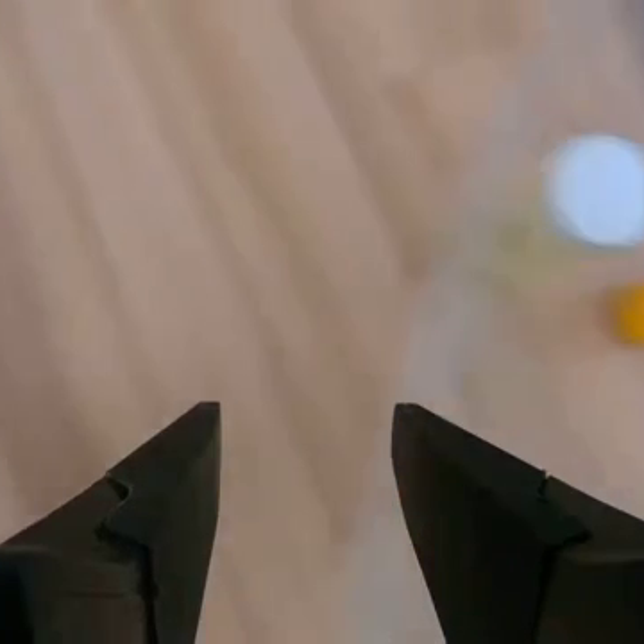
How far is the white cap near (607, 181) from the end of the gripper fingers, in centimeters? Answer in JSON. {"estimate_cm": 9.1}
